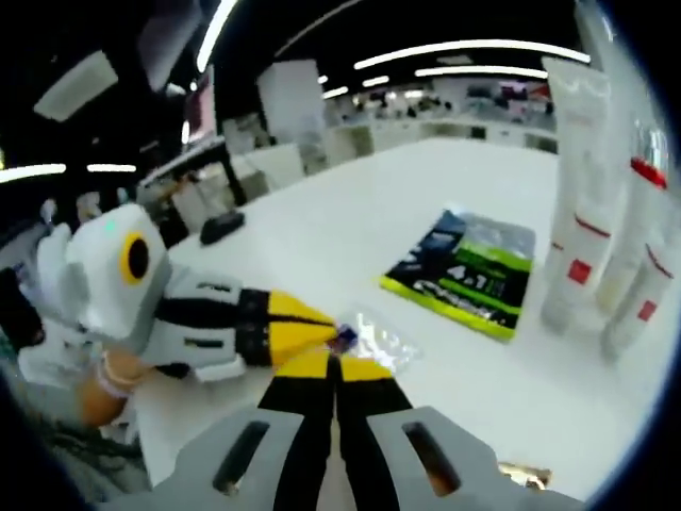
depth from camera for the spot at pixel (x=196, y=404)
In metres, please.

0.124

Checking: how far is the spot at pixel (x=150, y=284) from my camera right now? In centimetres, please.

10.1

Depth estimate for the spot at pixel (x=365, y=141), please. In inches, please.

118.9

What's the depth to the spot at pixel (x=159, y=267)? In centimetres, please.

11.3

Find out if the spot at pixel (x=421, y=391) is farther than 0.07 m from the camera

yep

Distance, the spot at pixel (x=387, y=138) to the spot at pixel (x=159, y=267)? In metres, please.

2.943

